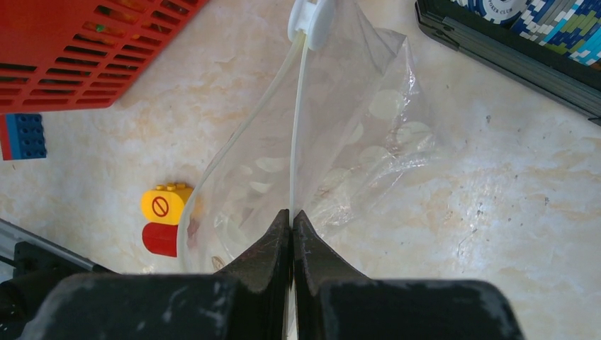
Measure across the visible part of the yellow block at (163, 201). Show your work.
Physical span ≈ 5.0 cm
Opposite edges: (154, 222), (172, 183)
Span in pixels = √((172 − 154)² + (222 − 183)²) = 43 px
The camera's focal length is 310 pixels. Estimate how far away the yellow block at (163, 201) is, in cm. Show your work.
Depth = focal length × physical span ÷ span in pixels = 310 × 5.0 ÷ 43 = 36.0 cm
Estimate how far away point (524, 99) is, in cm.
25.4
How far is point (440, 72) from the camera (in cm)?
27.2
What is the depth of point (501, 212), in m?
0.269
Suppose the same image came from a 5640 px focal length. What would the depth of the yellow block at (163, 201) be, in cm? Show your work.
Depth = focal length × physical span ÷ span in pixels = 5640 × 5.0 ÷ 43 = 655.8 cm
